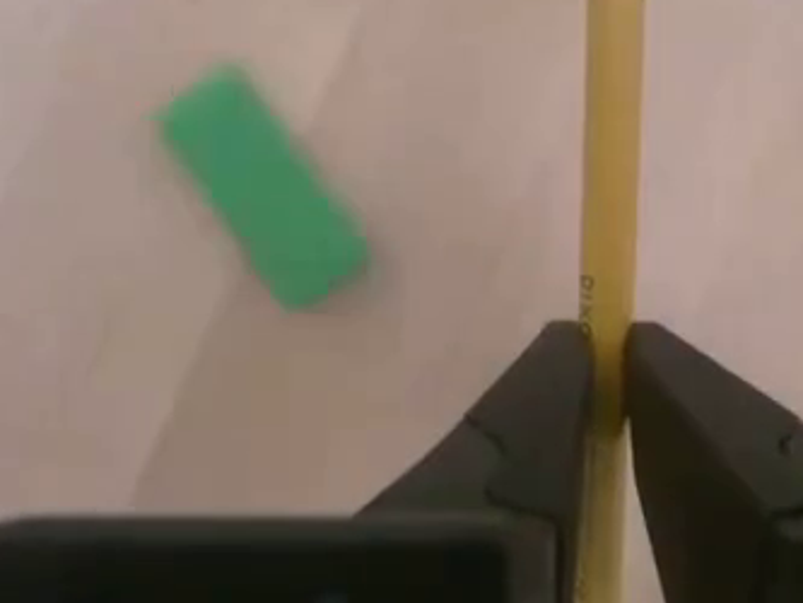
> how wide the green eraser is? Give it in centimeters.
2.2 cm
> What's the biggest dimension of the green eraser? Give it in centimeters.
5.2 cm
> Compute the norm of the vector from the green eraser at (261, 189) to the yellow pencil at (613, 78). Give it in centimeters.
8.7 cm
